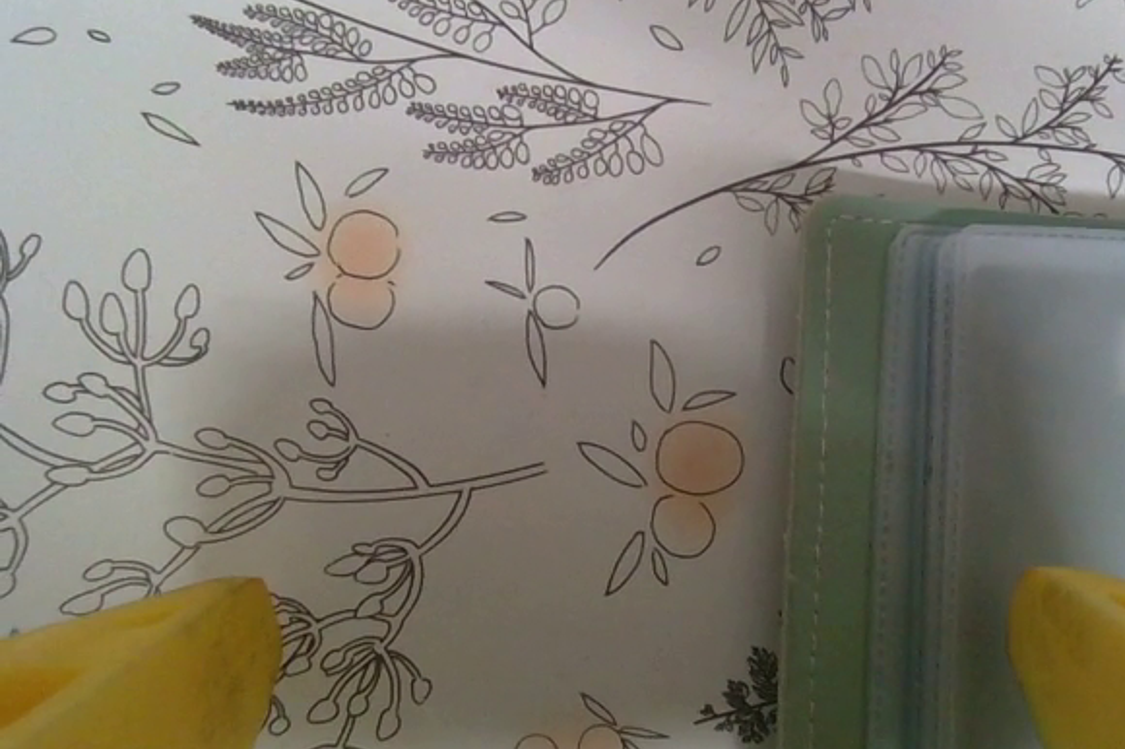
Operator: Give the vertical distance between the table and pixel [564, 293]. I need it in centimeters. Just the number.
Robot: 0.0
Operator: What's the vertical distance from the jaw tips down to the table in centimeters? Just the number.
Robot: 1.5
